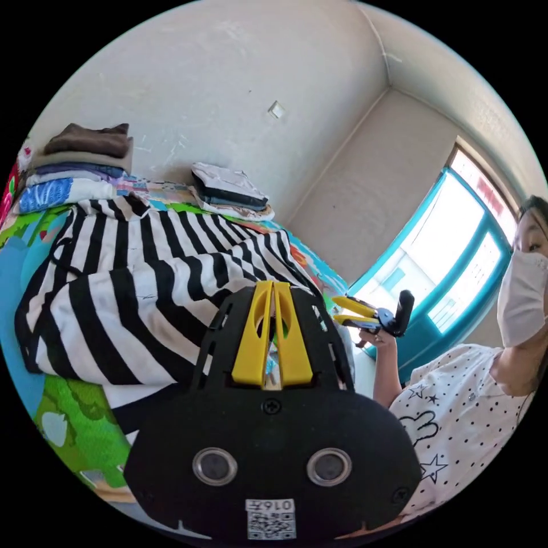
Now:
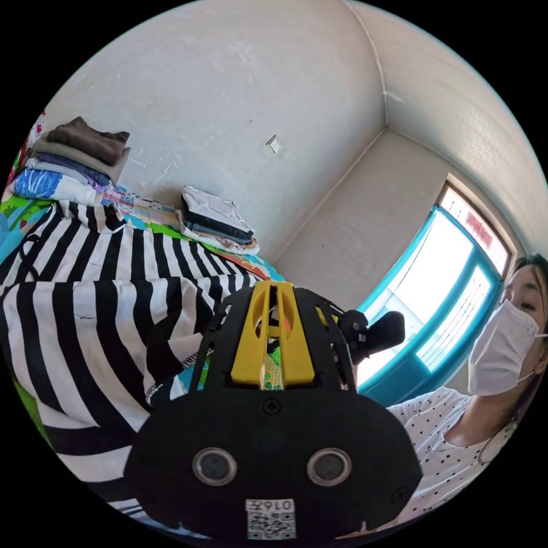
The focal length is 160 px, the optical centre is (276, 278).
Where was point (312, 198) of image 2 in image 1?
[320, 159]
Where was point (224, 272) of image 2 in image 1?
[247, 238]
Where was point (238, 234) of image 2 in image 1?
[253, 202]
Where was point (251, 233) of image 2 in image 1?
[265, 199]
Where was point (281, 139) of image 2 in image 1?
[283, 104]
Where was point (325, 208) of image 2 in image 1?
[334, 168]
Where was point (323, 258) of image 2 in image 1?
[335, 219]
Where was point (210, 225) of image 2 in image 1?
[226, 197]
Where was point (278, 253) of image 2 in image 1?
[291, 216]
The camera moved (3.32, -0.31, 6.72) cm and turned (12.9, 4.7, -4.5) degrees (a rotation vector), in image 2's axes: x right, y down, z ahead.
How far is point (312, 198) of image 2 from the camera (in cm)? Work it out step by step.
Same point in image 1: (320, 159)
Lens distortion: too large to triangulate
Depth ≈ 173.3 cm
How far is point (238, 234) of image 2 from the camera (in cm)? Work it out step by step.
Same point in image 1: (253, 202)
Lens distortion: too large to triangulate
Depth ≈ 81.6 cm
